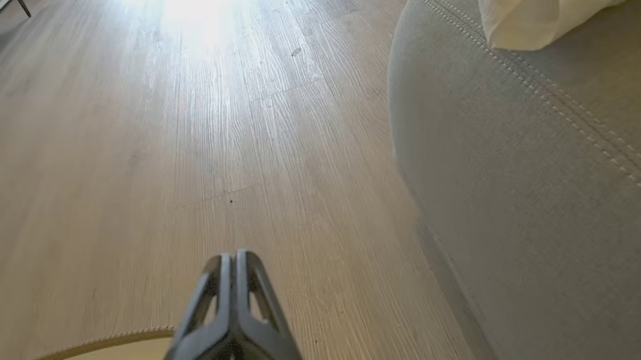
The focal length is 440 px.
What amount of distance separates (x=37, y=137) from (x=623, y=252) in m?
1.338

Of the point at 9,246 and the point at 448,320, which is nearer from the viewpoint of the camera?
the point at 448,320

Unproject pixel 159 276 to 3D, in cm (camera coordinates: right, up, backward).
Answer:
(-26.2, -16.0, -68.8)

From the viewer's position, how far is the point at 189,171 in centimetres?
87.9

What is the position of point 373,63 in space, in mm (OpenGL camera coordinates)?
(112, 256, -1028)

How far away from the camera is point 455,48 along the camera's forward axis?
38.4cm

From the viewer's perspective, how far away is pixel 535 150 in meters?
0.300

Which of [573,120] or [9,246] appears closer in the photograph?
[573,120]

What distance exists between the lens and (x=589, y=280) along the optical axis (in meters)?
0.268

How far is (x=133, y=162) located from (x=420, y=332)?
0.705m

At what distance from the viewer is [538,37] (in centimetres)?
26.9

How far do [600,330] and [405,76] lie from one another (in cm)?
28.3

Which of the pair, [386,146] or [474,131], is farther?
[386,146]

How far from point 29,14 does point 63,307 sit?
7.338 feet

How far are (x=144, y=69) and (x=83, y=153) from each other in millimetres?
407

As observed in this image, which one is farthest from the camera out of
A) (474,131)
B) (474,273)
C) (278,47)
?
(278,47)

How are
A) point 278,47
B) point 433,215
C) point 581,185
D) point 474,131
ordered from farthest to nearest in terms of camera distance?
point 278,47
point 433,215
point 474,131
point 581,185

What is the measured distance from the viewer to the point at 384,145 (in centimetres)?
81.7

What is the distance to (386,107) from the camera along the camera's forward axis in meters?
0.901

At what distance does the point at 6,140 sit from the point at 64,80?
327 mm

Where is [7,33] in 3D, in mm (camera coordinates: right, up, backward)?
(-1669, 802, -2108)

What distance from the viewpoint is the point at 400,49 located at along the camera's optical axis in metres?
0.480

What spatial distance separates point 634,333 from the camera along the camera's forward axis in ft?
0.795
